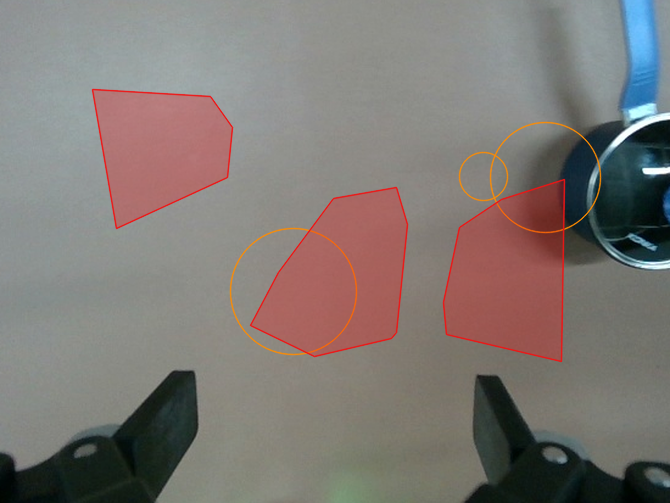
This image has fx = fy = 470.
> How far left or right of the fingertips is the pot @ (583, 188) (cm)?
right by 25
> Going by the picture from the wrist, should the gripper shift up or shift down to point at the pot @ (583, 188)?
up
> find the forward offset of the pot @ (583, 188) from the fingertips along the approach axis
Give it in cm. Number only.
36
